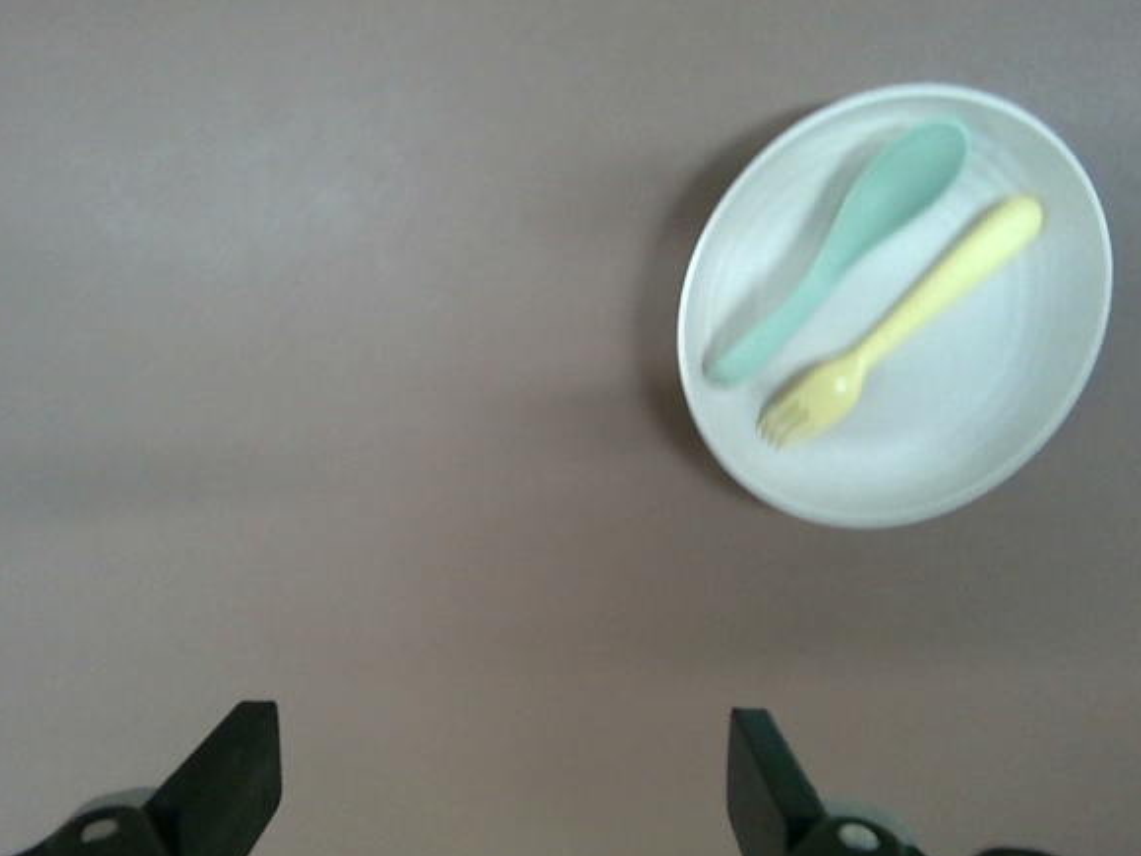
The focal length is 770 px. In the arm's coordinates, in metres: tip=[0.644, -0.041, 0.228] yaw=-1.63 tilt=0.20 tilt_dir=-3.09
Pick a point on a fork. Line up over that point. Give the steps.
Fork: at (815, 400)
Going straight down, the gripper lands at: (522, 455)
Gap right in the picture ≈ 0.144 m
Gap up in the picture ≈ 0.029 m
Picture right, in the arm's axes = (cos(yaw), sin(yaw)) = (cos(-1.63), sin(-1.63)) = (-0.059, -0.998)
Picture up, in the arm's axes = (-sin(yaw), cos(yaw)) = (0.998, -0.059)
Move = gap right × picture right + gap up × picture up = 0.144 × (-0.059, -0.998) + 0.029 × (0.998, -0.059) = (0.020, -0.145) m
Goal = tip + move = (0.644, -0.041) + (0.020, -0.145) = (0.664, -0.186) m
Length of the move = √(0.020² + (-0.145)²) = 0.146 m
Lined up to begin with (within 0.02 m)? 0.146 ≥ 0.02, so no
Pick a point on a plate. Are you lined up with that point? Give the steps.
Plate: at (968, 400)
Going straight down, the gripper lands at: (522, 455)
Gap right in the picture ≈ 0.226 m
Gap up in the picture ≈ 0.024 m
Picture right, in the arm's axes = (cos(yaw), sin(yaw)) = (cos(-1.63), sin(-1.63)) = (-0.059, -0.998)
Picture up, in the arm's axes = (-sin(yaw), cos(yaw)) = (0.998, -0.059)
Move = gap right × picture right + gap up × picture up = 0.226 × (-0.059, -0.998) + 0.024 × (0.998, -0.059) = (0.011, -0.227) m
Goal = tip + move = (0.644, -0.041) + (0.011, -0.227) = (0.655, -0.268) m
Length of the move = √(0.011² + (-0.227)²) = 0.227 m
Lined up (within 0.02 m)? 0.227 ≥ 0.02, so no
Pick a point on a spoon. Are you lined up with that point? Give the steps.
Spoon: at (915, 168)
Going straight down, the gripper lands at: (522, 455)
Gap right in the picture ≈ 0.177 m
Gap up in the picture ≈ 0.134 m
Picture right, in the arm's axes = (cos(yaw), sin(yaw)) = (cos(-1.63), sin(-1.63)) = (-0.059, -0.998)
Picture up, in the arm's axes = (-sin(yaw), cos(yaw)) = (0.998, -0.059)
Move = gap right × picture right + gap up × picture up = 0.177 × (-0.059, -0.998) + 0.134 × (0.998, -0.059) = (0.123, -0.185) m
Goal = tip + move = (0.644, -0.041) + (0.123, -0.185) = (0.767, -0.226) m
Length of the move = √(0.123² + (-0.185)²) = 0.222 m
Lined up (within 0.02 m)? 0.222 ≥ 0.02, so no
